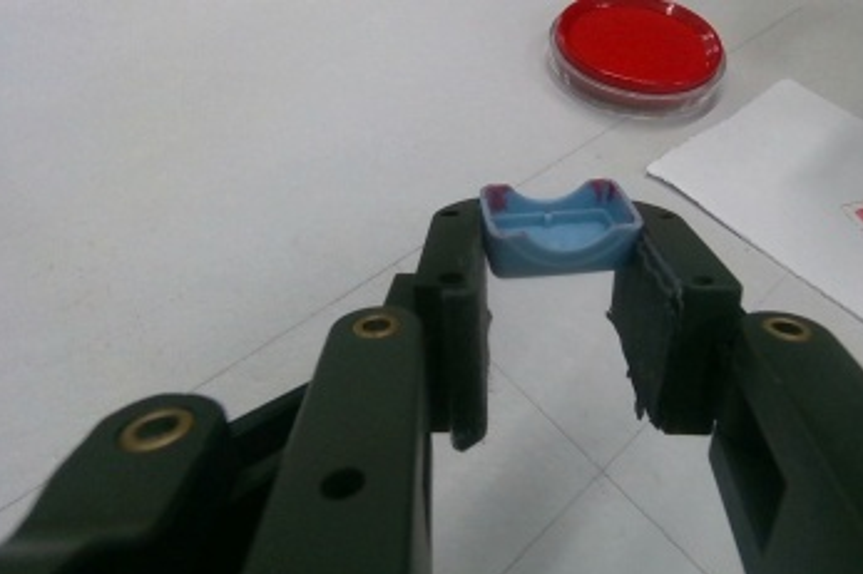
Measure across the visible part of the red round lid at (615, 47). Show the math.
Physical size ≈ 7.6 cm
Edges: (555, 47), (719, 47)
Size in pixels = 719 − 555 = 164 px
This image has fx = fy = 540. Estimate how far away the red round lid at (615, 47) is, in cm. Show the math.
Depth = focal length × physical size ÷ size in pixels = 540 × 7.6 ÷ 164 = 25.0 cm
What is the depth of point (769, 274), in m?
0.189
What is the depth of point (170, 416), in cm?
5.5
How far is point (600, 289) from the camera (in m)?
0.180
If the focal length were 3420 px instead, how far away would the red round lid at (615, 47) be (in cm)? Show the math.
Depth = focal length × physical size ÷ size in pixels = 3420 × 7.6 ÷ 164 = 158.5 cm
